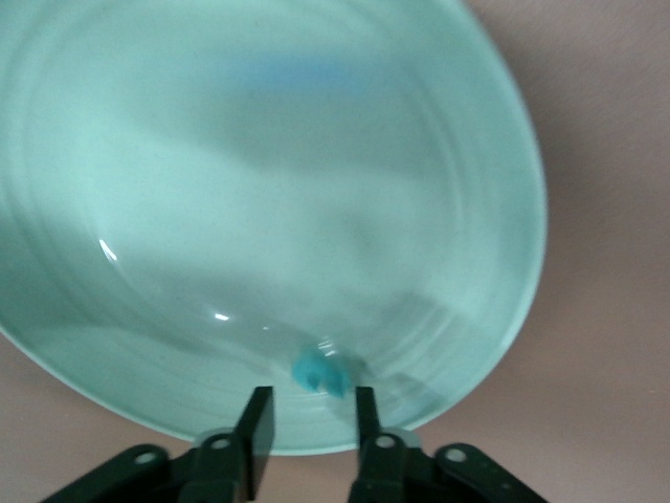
In this image, the depth of the green plate @ (262, 189) is roughly 0.140 m.
The small teal letter @ (319, 372) sits 0.170 m from the camera.
The camera sees pixel (76, 52) at a depth of 0.120 m.
The distance between the camera and pixel (528, 36) comes out to 0.111 m.
The z-distance from the camera to pixel (259, 139) is 0.131 m.
